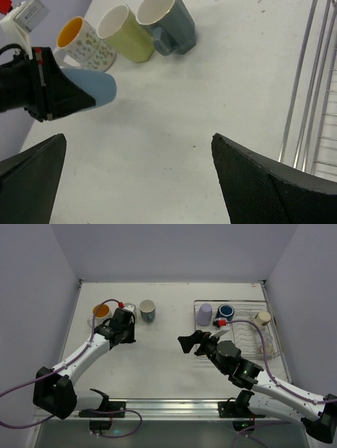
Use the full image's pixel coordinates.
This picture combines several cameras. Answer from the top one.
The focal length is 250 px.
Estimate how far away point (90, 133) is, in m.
0.56
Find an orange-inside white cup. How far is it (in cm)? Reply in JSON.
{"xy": [80, 44], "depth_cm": 54.3}
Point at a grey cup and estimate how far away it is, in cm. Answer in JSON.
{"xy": [169, 20], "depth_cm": 40.6}
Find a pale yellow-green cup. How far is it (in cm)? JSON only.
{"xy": [128, 32], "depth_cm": 47.1}
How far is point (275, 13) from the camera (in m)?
0.41
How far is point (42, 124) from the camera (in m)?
0.69
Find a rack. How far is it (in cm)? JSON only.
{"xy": [312, 57], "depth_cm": 34.9}
